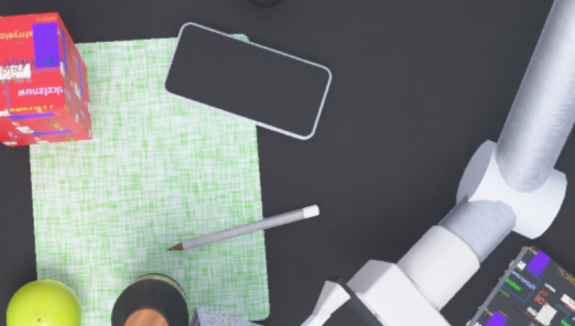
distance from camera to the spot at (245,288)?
Approx. 83.3 centimetres
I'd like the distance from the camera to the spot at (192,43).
Approx. 83.7 centimetres
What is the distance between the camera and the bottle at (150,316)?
Approx. 59.4 centimetres
